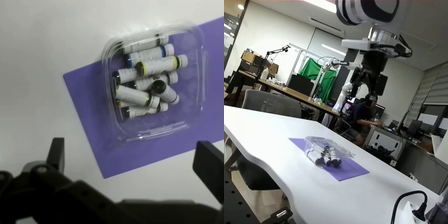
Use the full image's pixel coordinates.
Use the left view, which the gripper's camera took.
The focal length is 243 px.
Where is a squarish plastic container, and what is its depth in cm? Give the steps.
Location: (186, 96)
Edge pixels: (106, 91), (206, 74)
Apparent size = sqrt((206 - 106)^2 + (91 - 74)^2) = 101 px
True size: about 18.9 cm
Depth = focal length * true size / apparent size = 243 * 18.9 / 101 = 45.5 cm
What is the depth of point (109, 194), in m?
0.569
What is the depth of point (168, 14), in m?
0.393
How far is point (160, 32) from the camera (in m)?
0.397
